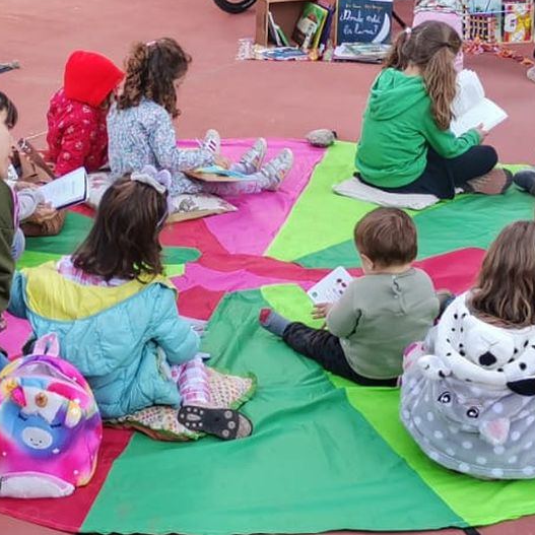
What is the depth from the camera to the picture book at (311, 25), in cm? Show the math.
Edges: (313, 2), (313, 49)
Physical size across the line of sight ≈ 31.3 cm
Size in pixels = 49 - 2 = 47 px
Focal length ≈ 1290 px
Distance = focal length * physical size / size in pixels = 1290 * 31.3 / 47 = 859.1 cm
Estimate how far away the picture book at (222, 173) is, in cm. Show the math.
Edges: (187, 175), (251, 175)
Physical size across the line of sight ≈ 28.8 cm
Size in pixels = 251 - 187 = 64 px
Distance = focal length * physical size / size in pixels = 1290 * 28.8 / 64 = 580.5 cm
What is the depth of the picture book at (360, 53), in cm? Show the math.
Edges: (331, 50), (389, 54)
Physical size across the line of sight ≈ 37.0 cm
Size in pixels = sqrt((389 - 331)^2 + (54 - 50)^2) = 58 px
Distance = focal length * physical size / size in pixels = 1290 * 37.0 / 58 = 822.9 cm
